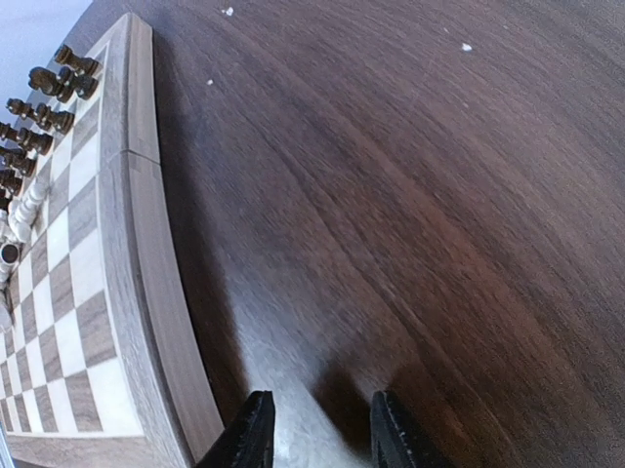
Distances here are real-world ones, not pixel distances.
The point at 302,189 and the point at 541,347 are 97 millimeters apart.
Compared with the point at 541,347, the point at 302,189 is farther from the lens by 40 millimeters.
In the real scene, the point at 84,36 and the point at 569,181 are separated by 457 millimeters, point to point.
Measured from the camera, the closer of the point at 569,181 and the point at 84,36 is the point at 569,181.
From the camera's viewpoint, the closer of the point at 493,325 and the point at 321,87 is the point at 493,325.
